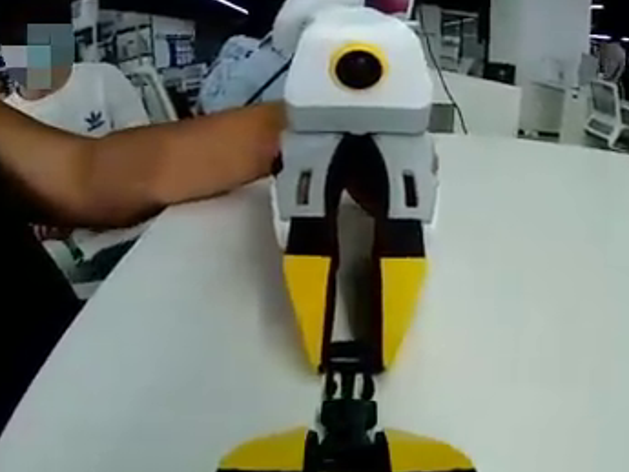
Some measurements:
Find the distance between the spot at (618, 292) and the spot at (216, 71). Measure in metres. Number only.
1.582
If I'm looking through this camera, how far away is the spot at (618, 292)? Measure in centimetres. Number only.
18.9
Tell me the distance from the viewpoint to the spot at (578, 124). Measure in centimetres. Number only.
279.0
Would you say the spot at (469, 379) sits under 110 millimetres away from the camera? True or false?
False.
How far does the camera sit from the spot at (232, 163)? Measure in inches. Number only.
12.8
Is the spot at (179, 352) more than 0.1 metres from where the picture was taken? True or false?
True.
